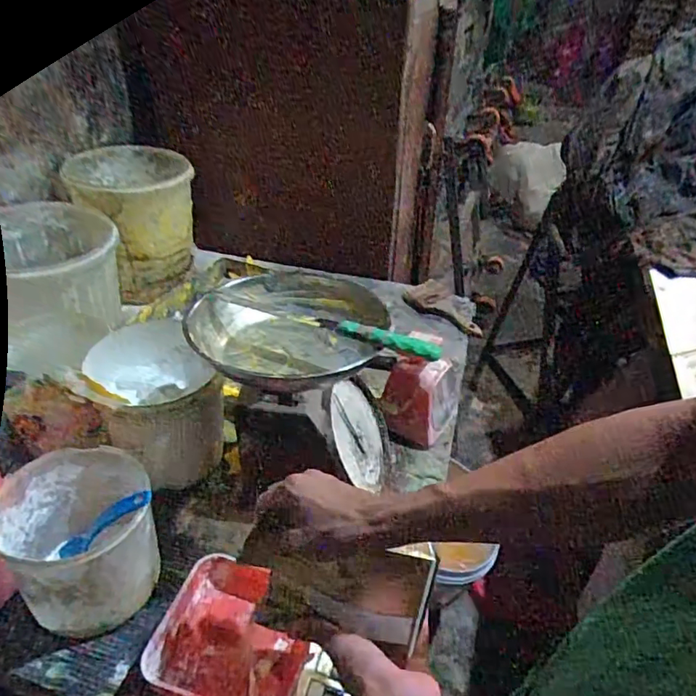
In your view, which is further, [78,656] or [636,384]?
[636,384]

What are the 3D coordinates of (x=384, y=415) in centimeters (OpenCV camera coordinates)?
(5.9, 10.8, 85.2)

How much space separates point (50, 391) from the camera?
678mm

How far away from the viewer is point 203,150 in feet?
3.724

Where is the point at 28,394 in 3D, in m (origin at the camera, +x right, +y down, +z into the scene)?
(-0.408, 0.060, 0.675)

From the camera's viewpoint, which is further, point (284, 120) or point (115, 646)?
point (284, 120)

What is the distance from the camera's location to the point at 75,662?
0.602m

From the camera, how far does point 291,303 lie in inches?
28.36

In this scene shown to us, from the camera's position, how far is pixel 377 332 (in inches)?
22.79

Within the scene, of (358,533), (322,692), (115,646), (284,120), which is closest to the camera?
(358,533)

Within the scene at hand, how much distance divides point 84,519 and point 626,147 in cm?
149.5

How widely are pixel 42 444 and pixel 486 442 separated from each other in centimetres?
141.2

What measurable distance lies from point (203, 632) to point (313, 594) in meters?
0.203

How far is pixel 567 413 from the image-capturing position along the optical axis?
1.872m

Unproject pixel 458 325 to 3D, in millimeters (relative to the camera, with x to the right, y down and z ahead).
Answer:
(249, -51, 1185)

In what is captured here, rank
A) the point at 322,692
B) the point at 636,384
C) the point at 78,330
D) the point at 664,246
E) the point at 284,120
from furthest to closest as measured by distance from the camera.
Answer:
the point at 636,384
the point at 664,246
the point at 284,120
the point at 78,330
the point at 322,692

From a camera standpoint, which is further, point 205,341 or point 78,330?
point 78,330

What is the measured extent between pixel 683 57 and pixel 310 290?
4.314 feet

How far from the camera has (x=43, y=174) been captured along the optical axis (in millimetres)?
1057

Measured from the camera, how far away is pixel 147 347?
0.820m

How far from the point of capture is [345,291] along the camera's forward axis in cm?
73.2

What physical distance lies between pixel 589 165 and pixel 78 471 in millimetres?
1406

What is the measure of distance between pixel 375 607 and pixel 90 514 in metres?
0.385
